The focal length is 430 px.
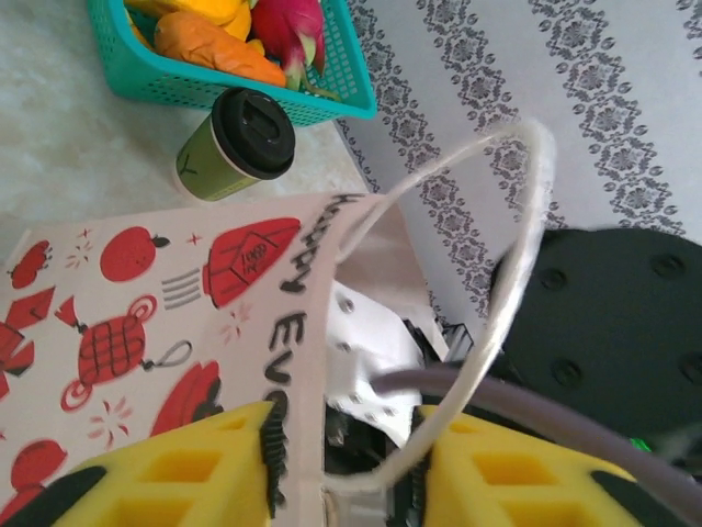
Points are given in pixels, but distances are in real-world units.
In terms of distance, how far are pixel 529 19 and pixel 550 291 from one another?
1.953 ft

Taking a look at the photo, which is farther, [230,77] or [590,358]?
[230,77]

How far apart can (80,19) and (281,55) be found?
22.7cm

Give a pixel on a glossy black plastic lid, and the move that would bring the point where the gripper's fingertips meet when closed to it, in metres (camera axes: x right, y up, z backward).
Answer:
(256, 132), offset (-0.079, 0.154, -0.289)

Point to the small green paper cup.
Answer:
[202, 171]

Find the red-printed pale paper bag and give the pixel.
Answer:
[143, 329]

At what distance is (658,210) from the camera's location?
1.931 feet

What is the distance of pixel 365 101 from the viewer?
1.919 ft

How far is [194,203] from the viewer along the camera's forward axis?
46.0 centimetres

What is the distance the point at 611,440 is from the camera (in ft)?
0.276

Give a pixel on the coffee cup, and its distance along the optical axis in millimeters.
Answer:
(234, 145), 372 millimeters

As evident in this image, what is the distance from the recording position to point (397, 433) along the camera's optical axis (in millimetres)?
166

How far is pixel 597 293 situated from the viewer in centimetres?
11.5

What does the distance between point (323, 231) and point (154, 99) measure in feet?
1.154

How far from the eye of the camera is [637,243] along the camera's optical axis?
117 millimetres

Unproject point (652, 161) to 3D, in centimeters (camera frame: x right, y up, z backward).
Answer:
(41.1, 14.0, -56.9)

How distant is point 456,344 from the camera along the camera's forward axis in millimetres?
795

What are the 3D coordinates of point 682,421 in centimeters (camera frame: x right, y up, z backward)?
(7.5, -3.4, -9.5)

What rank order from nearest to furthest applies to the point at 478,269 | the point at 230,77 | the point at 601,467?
the point at 601,467 → the point at 230,77 → the point at 478,269

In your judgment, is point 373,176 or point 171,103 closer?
point 171,103

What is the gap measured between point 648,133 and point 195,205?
0.577 meters
